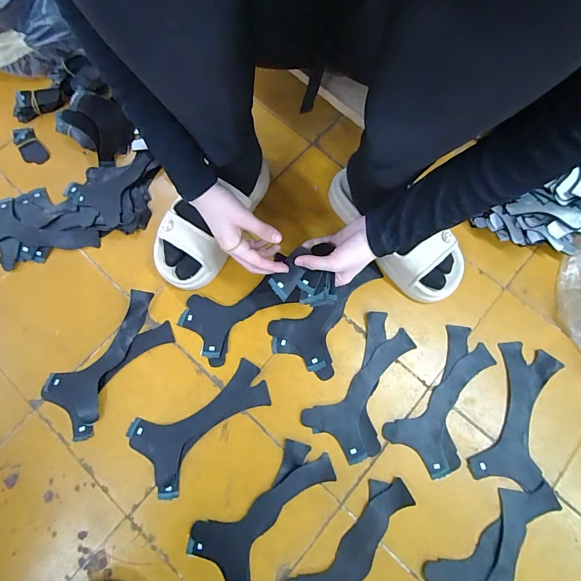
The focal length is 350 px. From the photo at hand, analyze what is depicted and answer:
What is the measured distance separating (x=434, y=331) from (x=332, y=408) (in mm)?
193

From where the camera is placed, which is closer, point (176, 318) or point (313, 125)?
point (176, 318)

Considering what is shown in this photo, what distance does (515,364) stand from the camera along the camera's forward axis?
0.518 m

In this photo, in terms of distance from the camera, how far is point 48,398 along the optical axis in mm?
495

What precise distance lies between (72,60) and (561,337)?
0.910 metres

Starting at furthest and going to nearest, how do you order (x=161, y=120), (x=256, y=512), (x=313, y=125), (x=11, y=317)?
(x=313, y=125) → (x=11, y=317) → (x=256, y=512) → (x=161, y=120)

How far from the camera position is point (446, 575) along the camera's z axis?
1.448 ft

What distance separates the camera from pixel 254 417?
0.492 metres

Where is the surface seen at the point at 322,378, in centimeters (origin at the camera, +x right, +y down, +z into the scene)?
(4.5, 12.8, 51.0)

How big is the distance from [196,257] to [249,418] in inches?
9.44

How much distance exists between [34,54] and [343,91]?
53.1 centimetres

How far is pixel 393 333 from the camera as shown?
0.534m

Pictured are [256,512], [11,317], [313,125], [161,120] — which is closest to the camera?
[161,120]

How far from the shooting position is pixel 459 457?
482 millimetres

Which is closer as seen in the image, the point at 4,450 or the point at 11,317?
the point at 4,450

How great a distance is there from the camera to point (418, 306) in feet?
1.787

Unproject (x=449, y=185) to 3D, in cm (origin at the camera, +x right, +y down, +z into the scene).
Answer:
(16.3, -10.8, 36.5)

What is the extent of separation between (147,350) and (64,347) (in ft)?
0.413

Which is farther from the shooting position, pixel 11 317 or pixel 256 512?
pixel 11 317

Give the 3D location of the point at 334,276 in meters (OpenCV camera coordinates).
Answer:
(0.060, -0.019, 0.479)

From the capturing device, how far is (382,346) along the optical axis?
528 millimetres

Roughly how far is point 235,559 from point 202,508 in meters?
0.073

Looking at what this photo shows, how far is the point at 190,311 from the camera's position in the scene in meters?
0.532
